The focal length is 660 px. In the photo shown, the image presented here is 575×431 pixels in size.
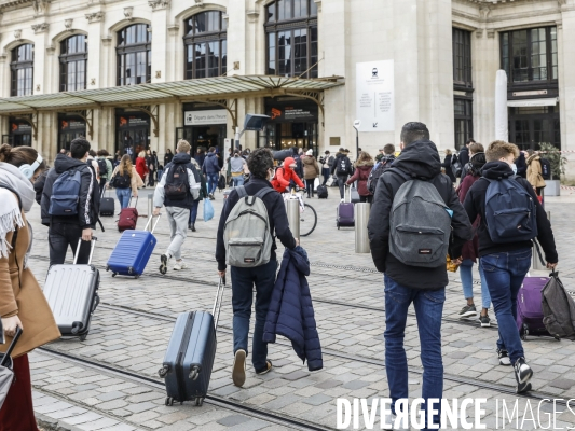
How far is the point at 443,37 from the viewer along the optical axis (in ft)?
93.9

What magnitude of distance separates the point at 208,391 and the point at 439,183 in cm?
243

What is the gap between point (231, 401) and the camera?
4.95m

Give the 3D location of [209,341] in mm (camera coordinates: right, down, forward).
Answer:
(-580, 939, 4912)

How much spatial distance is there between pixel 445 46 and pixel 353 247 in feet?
59.4

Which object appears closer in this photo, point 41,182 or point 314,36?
point 41,182

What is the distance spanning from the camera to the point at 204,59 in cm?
3476

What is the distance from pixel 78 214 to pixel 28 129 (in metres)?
39.2

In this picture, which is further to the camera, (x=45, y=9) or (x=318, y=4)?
(x=45, y=9)

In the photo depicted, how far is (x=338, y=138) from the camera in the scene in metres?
30.1

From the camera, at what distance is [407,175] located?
168 inches

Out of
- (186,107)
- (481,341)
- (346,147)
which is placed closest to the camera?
(481,341)

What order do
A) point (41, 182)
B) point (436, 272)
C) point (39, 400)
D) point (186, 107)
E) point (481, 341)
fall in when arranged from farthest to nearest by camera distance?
point (186, 107) > point (41, 182) > point (481, 341) > point (39, 400) > point (436, 272)

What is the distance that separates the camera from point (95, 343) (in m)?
6.58

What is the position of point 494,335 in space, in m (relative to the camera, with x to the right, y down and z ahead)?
(2.13, 1.24, 6.73)

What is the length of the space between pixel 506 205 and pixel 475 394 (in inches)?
58.9

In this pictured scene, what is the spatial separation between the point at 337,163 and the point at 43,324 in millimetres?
19936

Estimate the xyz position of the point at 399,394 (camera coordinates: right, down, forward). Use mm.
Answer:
(755, 1209, 4411)

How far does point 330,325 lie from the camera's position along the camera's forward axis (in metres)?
7.18

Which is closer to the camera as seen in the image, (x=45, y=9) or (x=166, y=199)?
(x=166, y=199)

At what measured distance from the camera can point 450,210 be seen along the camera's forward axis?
4.30 meters

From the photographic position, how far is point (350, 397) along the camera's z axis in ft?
16.4

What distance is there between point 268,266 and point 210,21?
103 feet
